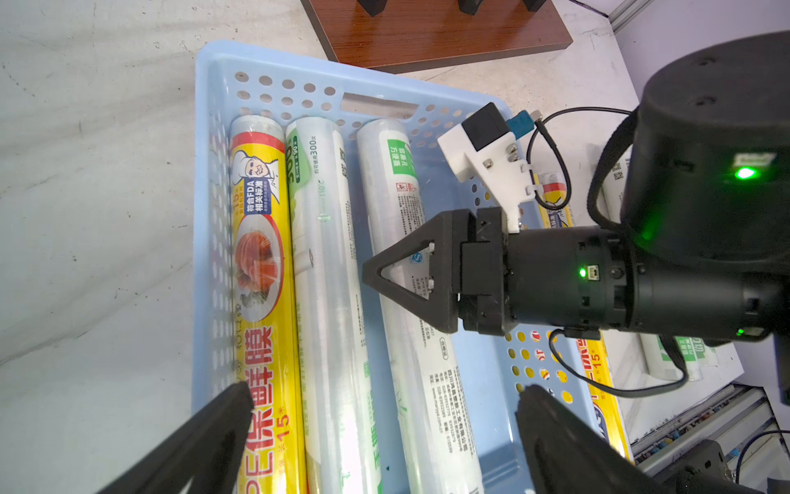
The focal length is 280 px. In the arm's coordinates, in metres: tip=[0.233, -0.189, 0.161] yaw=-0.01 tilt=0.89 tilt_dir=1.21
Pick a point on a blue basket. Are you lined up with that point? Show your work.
Blue basket: pixel (200, 257)
Where the gripper would land if it went straight down: (330, 376)
Offset right in the image ~ -0.078 m
Offset up in the image ~ 0.057 m
Image right, in the arm's axes = (cos(yaw), sin(yaw)) = (cos(-0.01), sin(-0.01)) = (1.000, -0.010)
Image up, in the arm's axes = (-sin(yaw), cos(yaw)) = (0.010, 1.000)
Move = offset right * image right + offset up * image up = -0.078 * (1.000, -0.010) + 0.057 * (0.010, 1.000) = (-0.077, 0.058) m
New position = tip + move = (0.233, -0.189) + (-0.077, 0.058) = (0.156, -0.131) m
Length of the move = sqrt((-0.077)**2 + 0.058**2) = 0.096 m
Lined up (within 0.02 m)? 0.096 >= 0.02, so no
